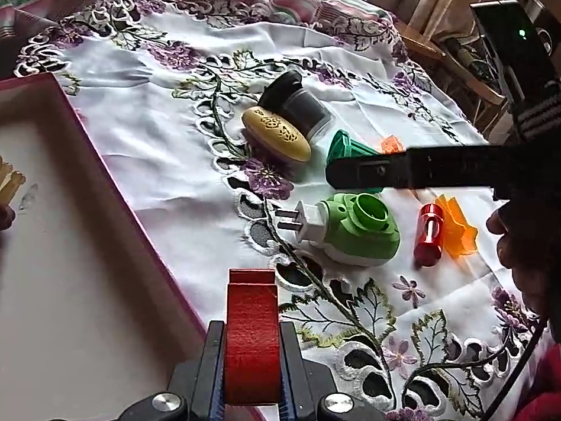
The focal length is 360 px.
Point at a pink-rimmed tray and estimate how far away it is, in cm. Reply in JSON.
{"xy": [44, 296], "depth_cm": 16.4}
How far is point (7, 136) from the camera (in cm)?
22.3
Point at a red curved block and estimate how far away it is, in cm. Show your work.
Location: (250, 338)
Edge pixels: (225, 337), (279, 337)
Apparent span = 279 - 225 = 54 px
Physical span ≈ 1.6 cm
Depth = focal length · physical span / apparent span = 360 · 1.6 / 54 = 10.7 cm
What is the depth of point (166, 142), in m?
0.28
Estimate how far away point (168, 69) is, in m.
0.36
